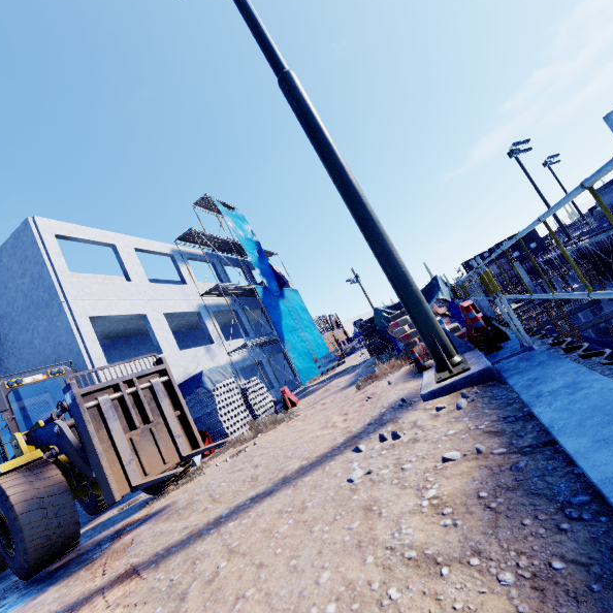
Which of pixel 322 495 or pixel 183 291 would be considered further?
pixel 183 291

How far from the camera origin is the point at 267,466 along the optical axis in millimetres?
5878

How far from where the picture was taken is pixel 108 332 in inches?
687

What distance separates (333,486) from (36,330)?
50.7 ft

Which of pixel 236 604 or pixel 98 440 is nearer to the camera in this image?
pixel 236 604

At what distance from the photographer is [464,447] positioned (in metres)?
2.70

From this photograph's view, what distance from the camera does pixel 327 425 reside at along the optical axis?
6.53m

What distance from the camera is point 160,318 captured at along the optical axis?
16.8 metres

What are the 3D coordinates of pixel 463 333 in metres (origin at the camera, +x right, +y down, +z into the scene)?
(3.73, 0.67, 7.85)

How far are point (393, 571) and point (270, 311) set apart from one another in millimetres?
22484

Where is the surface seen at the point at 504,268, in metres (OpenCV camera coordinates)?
(35.16, -6.58, 59.32)

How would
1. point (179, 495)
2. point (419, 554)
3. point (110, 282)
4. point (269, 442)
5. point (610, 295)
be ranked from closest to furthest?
point (610, 295)
point (419, 554)
point (179, 495)
point (269, 442)
point (110, 282)

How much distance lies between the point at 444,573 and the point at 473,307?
16.5 ft

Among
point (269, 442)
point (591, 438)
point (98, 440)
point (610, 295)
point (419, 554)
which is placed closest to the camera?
point (610, 295)

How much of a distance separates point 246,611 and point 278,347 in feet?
79.1

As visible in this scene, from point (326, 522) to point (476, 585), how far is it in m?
1.41

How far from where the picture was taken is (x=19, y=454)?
7.27 m

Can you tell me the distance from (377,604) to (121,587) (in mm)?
3247

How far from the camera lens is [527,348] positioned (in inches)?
181

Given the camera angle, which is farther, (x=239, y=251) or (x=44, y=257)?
(x=239, y=251)

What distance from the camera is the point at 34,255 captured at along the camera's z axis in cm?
1352

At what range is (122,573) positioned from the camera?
3.83m

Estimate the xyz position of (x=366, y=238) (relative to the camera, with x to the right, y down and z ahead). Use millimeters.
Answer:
(967, -1075, 5354)
